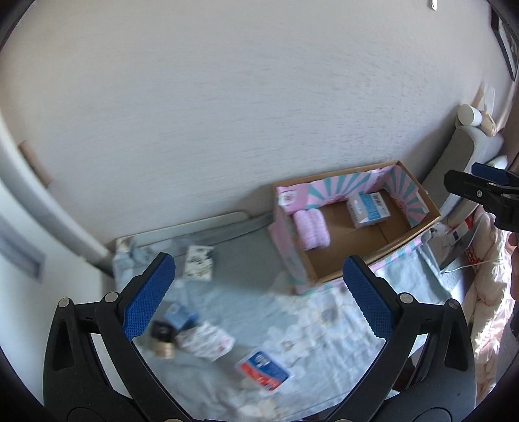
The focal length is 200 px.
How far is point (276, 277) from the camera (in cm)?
35.9
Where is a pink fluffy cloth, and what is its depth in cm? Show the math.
Position in the image: (310, 224)
Endpoints: (306, 210), (317, 247)
Span in the image = √((317 − 306)² + (247 − 210)²) = 39 px
True span ≈ 7.6 cm
Depth = focal length × true span / span in the image = 200 × 7.6 / 39 = 39.0 cm
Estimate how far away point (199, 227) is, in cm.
39.1
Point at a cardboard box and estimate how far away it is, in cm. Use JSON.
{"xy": [413, 211], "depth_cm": 36.4}
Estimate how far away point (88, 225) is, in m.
0.280
